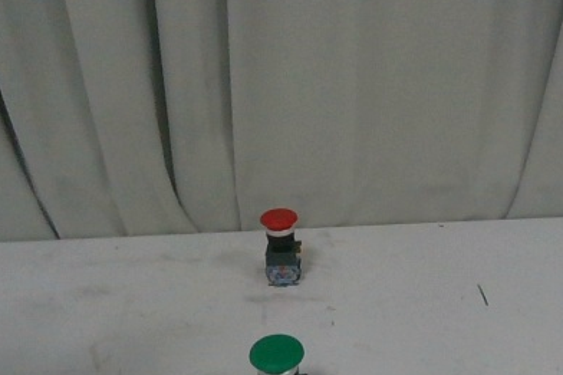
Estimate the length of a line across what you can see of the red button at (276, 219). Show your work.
Real span ≈ 3.6 cm
Edges: (260, 219), (296, 219)
Span in the image = 296 - 260 = 36 px
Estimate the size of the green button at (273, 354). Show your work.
Real span ≈ 3.7 cm
Edges: (250, 354), (303, 354)
Span in the image = 303 - 250 = 53 px
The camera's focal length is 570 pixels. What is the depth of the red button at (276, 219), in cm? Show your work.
Depth = focal length × real span / span in the image = 570 × 3.6 / 36 = 57.0 cm
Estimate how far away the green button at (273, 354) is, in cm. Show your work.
Depth = focal length × real span / span in the image = 570 × 3.7 / 53 = 39.8 cm
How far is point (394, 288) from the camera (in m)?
0.60
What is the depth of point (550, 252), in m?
0.66
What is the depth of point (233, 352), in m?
0.52
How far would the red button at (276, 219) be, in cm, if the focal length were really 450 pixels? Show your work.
Depth = focal length × real span / span in the image = 450 × 3.6 / 36 = 45.0 cm
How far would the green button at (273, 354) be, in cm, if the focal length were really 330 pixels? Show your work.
Depth = focal length × real span / span in the image = 330 × 3.7 / 53 = 23.0 cm
